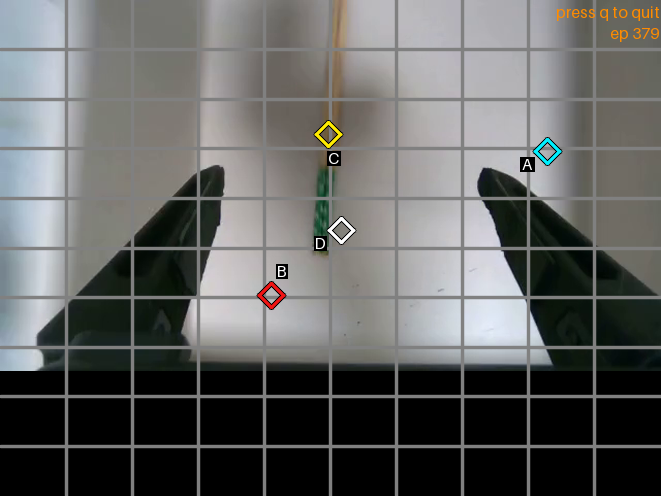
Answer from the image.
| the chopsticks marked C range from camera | 30.3cm |
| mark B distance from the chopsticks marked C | 15.9cm |
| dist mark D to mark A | 19.1cm |
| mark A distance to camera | 28.9cm |
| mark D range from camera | 31.3cm |
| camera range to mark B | 31.9cm |
